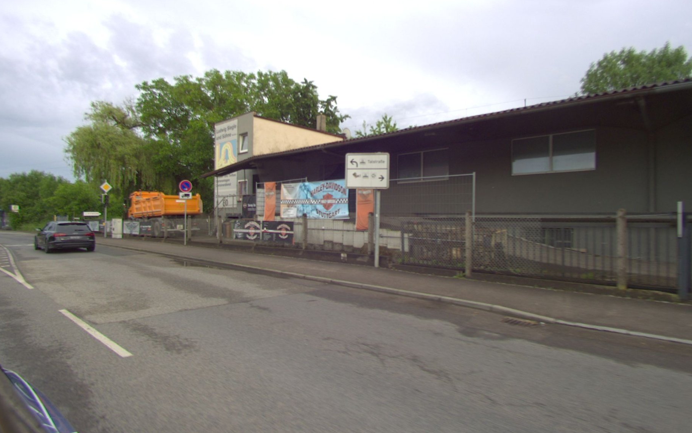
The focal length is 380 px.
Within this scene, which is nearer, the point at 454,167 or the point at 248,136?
the point at 454,167

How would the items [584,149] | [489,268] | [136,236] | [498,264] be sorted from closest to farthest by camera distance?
[498,264] < [489,268] < [584,149] < [136,236]

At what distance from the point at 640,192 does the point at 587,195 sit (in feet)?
4.37

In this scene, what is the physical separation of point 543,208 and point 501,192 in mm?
1529

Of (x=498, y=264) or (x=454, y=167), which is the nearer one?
(x=498, y=264)

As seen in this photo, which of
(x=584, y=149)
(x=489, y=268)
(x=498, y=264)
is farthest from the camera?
(x=584, y=149)

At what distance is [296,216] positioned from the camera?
15297 millimetres

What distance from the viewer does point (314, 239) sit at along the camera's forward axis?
48.0 ft

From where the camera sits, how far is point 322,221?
1431cm

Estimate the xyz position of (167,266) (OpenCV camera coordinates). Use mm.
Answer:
(-6228, 1688, 13191)

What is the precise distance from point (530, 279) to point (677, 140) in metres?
6.60

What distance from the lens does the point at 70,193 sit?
156 ft

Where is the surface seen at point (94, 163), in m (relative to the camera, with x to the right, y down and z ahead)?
(-21.11, -4.35, 31.44)

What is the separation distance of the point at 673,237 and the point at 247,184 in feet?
70.6

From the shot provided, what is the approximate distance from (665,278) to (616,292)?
6.62ft

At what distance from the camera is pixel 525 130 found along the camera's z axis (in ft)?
43.7

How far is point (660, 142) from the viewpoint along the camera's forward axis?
35.9 ft

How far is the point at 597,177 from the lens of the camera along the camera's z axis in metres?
11.9

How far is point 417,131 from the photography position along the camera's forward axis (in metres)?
12.0

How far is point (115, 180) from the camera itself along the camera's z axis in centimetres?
3099

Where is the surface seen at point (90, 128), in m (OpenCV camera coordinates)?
(-21.01, -6.98, 30.78)

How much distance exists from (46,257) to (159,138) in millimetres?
24874

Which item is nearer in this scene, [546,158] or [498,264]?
[498,264]
